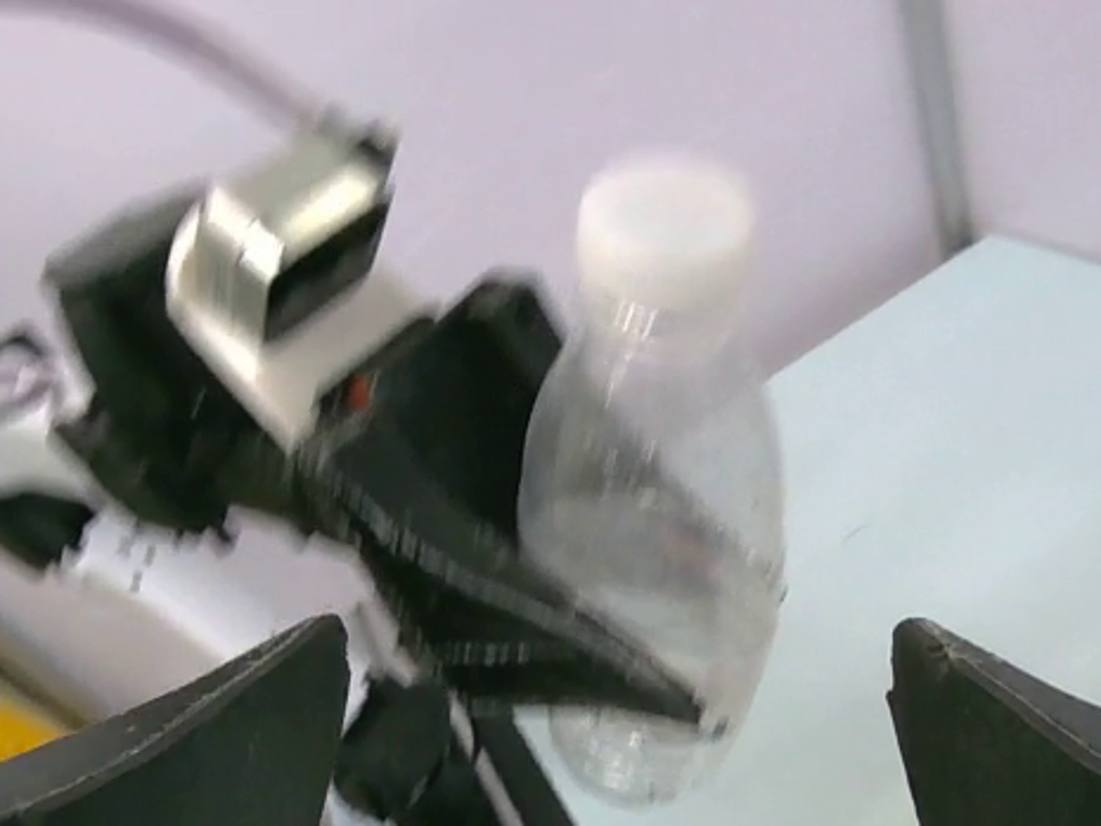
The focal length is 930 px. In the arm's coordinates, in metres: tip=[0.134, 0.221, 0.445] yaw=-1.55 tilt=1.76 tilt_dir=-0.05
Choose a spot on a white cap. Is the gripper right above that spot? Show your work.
White cap: at (661, 223)
Going straight down, the gripper lands: below the image
Gap right in the image ≈ 0.024 m
Gap up in the image ≈ 0.055 m
Image right, in the arm's axes = (cos(yaw), sin(yaw)) = (cos(-1.55), sin(-1.55)) = (0.021, -1.000)
Image up, in the arm's axes = (-sin(yaw), cos(yaw)) = (1.000, 0.021)
Move = gap right · image right + gap up · image up = 0.024 · (0.021, -1.000) + 0.055 · (1.000, 0.021) = (0.056, -0.023) m
New position = tip + move = (0.134, 0.221) + (0.056, -0.023) = (0.190, 0.198) m
Length of the move = √(0.056² + (-0.023)²) = 0.061 m
Lined up (within 0.02 m)? 0.061 ≥ 0.02, so no
